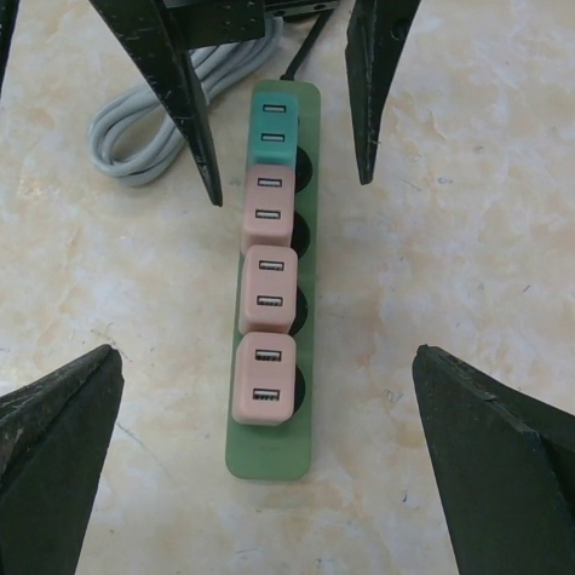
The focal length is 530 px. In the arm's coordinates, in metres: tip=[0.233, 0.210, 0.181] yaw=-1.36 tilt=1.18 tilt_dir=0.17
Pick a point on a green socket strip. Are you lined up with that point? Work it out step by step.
Green socket strip: at (270, 454)
Going straight down, the gripper lands at: (254, 395)
Gap right in the image ≈ 0.012 m
Gap up in the image ≈ -0.025 m
Image right, in the arm's axes = (cos(yaw), sin(yaw)) = (cos(-1.36), sin(-1.36)) = (0.209, -0.978)
Image up, in the arm's axes = (-sin(yaw), cos(yaw)) = (0.978, 0.209)
Move = gap right · image right + gap up · image up = 0.012 · (0.209, -0.978) + (-0.025) · (0.978, 0.209) = (-0.022, -0.017) m
Target = tip + move = (0.233, 0.210) + (-0.022, -0.017) = (0.211, 0.193) m
Distance to move = √((-0.022)² + (-0.017)²) = 0.028 m
Lined up (within 0.02 m)? 0.028 ≥ 0.02, so no
